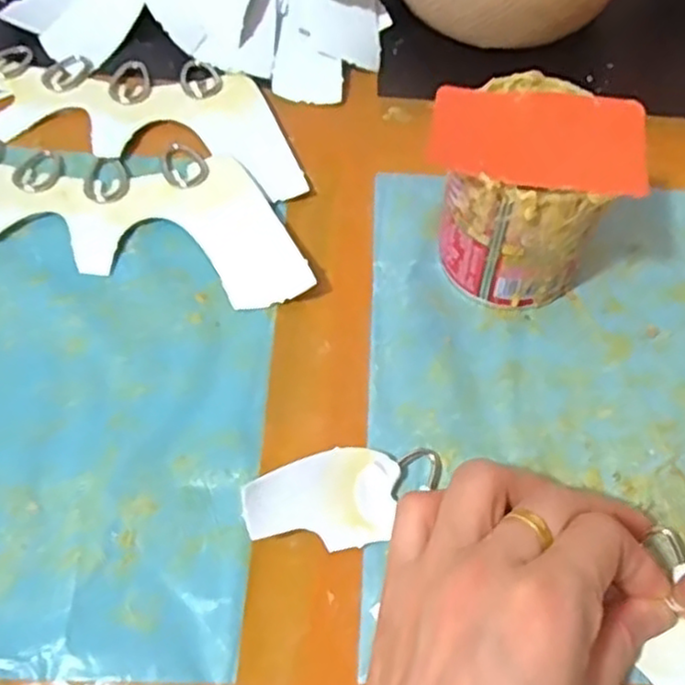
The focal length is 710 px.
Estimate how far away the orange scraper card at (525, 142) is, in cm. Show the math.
Edges: (431, 126), (646, 150)
Physical size: about 8.1 cm
Apparent size = sqrt((646 - 431)^2 + (150 - 126)^2) = 216 px
Distance = focal length * physical size / apparent size = 710 * 8.1 / 216 = 26.6 cm
